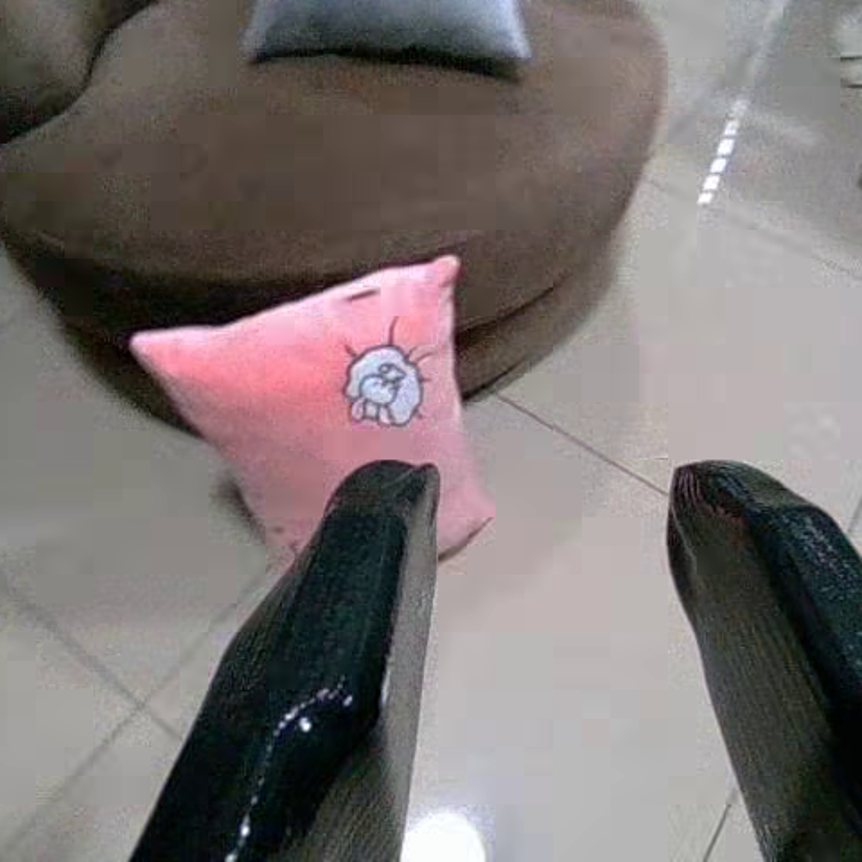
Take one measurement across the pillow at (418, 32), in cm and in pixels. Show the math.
Real size ~ 27.8 cm
Opposite edges: (246, 32), (525, 32)
Apparent size = 525 - 246 = 279 px
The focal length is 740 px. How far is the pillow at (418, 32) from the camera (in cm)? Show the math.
Depth = focal length * real size / apparent size = 740 * 27.8 / 279 = 73.7 cm
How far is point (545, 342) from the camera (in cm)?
100.1
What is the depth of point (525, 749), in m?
0.758
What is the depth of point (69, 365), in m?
0.990
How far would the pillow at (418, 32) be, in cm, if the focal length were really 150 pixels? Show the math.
Depth = focal length * real size / apparent size = 150 * 27.8 / 279 = 14.9 cm
